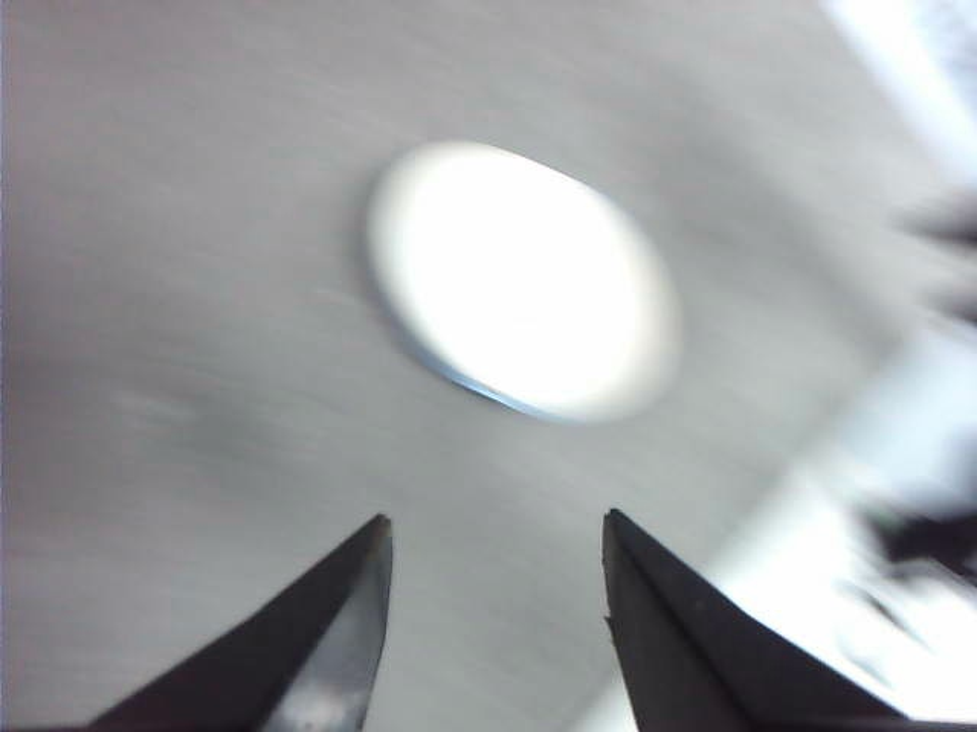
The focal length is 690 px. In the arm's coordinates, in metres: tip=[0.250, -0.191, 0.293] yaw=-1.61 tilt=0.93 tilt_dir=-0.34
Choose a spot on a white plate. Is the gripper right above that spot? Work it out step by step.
White plate: pixel (522, 279)
Spot straight below the gripper: (297, 677)
Error right in the picture: about 0.118 m
Error up in the picture: about 0.263 m
Picture right, in the arm's axes = (cos(yaw), sin(yaw)) = (cos(-1.61), sin(-1.61)) = (-0.039, -0.999)
Picture up, in the arm's axes = (-sin(yaw), cos(yaw)) = (0.999, -0.039)
Move = error right * picture right + error up * picture up = 0.118 * (-0.039, -0.999) + 0.263 * (0.999, -0.039) = (0.258, -0.128) m
Target = tip + move = (0.250, -0.191) + (0.258, -0.128) = (0.508, -0.319) m
Length of the move = sqrt(0.258^2 + (-0.128)^2) = 0.288 m
Lined up (within 0.02 m)? 0.288 >= 0.02, so no
